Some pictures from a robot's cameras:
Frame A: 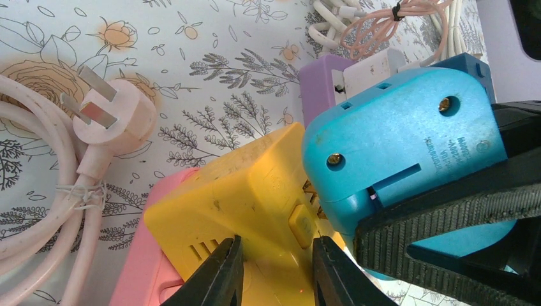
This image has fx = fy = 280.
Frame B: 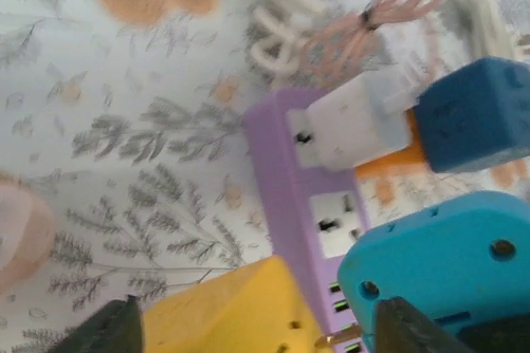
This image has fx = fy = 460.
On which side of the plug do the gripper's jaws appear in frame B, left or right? left
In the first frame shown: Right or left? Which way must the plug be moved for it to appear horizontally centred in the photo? right
